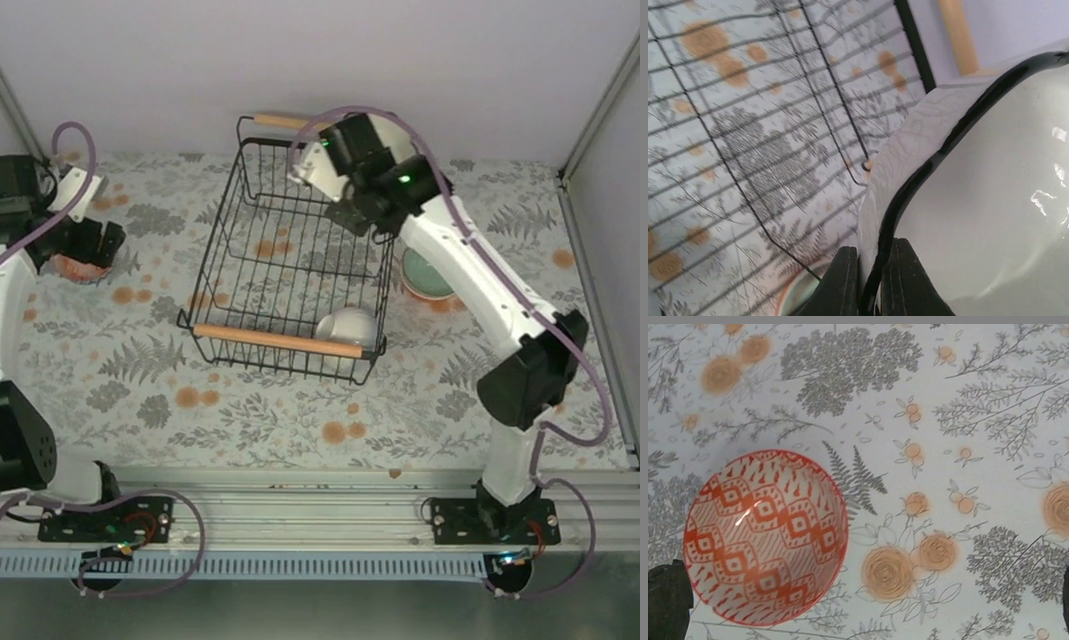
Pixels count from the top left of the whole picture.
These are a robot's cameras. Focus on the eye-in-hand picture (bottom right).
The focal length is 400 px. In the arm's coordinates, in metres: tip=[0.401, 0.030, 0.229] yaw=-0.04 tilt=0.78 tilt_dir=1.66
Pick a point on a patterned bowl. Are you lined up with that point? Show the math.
Patterned bowl: at (764, 538)
Spot straight below the gripper: (913, 580)
Offset right in the picture ≈ -0.115 m
Offset up in the picture ≈ 0.032 m
Picture right, in the arm's axes = (cos(yaw), sin(yaw)) = (cos(-0.04), sin(-0.04)) = (0.999, -0.040)
Picture up, in the arm's axes = (-sin(yaw), cos(yaw)) = (0.040, 0.999)
Move = offset right · picture right + offset up · picture up = -0.115 · (0.999, -0.040) + 0.032 · (0.040, 0.999) = (-0.114, 0.037) m
Goal = tip + move = (0.401, 0.030) + (-0.114, 0.037) = (0.287, 0.067) m
Distance to move = √((-0.114)² + 0.037²) = 0.120 m
Lined up (within 0.02 m)? 0.120 ≥ 0.02, so no
